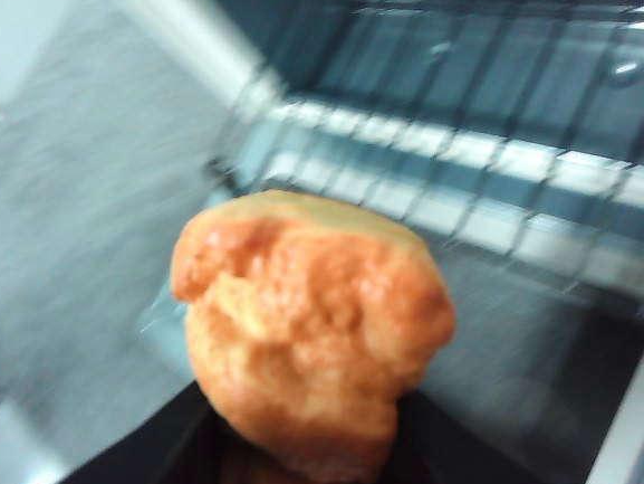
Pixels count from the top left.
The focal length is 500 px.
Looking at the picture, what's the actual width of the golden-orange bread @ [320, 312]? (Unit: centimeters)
~4.9 centimetres.
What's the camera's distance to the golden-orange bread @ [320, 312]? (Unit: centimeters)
~8.2 centimetres.
